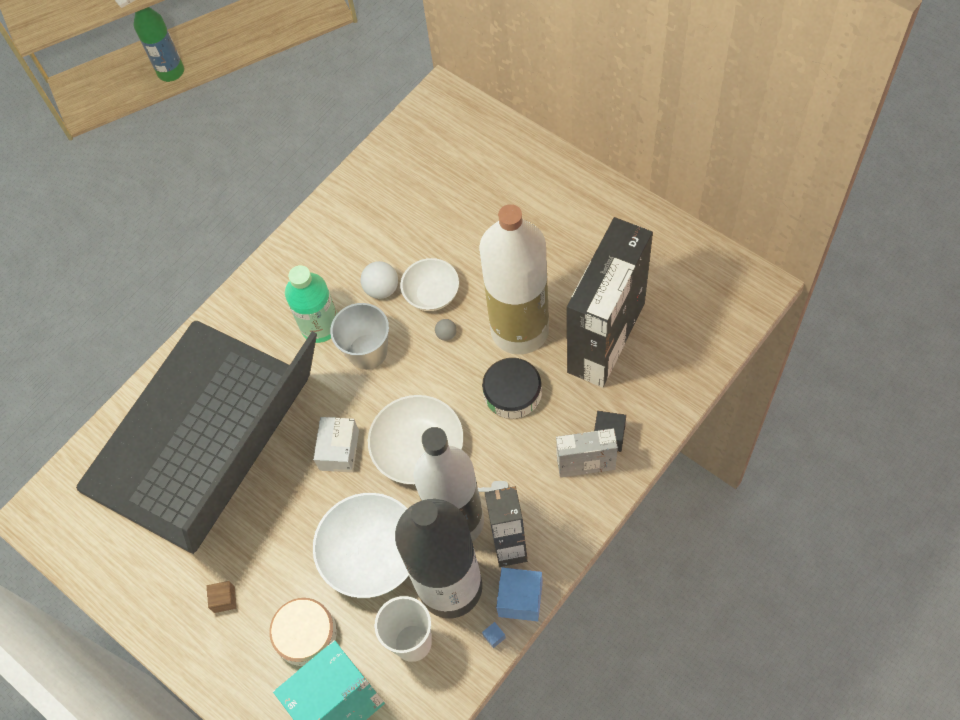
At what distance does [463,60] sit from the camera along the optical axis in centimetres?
192.1

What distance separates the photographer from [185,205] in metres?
2.988

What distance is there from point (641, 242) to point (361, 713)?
711 millimetres

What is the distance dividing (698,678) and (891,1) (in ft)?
5.051

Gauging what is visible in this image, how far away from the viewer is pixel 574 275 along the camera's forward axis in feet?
5.875

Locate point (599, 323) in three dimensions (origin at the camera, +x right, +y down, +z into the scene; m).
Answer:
(0.156, -0.048, 1.534)

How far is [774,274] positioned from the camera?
5.798 feet

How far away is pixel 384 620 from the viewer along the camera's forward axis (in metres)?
1.499

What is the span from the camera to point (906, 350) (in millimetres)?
2673

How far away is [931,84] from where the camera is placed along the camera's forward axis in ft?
9.810

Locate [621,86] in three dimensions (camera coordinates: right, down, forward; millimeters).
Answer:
(203, -391, 1682)

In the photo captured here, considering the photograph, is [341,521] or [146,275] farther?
[146,275]

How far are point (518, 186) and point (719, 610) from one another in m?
1.076

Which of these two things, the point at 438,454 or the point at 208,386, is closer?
the point at 438,454

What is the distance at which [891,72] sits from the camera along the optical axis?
4.339 ft

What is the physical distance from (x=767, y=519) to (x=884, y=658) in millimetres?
360

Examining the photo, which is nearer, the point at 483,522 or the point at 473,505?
the point at 473,505

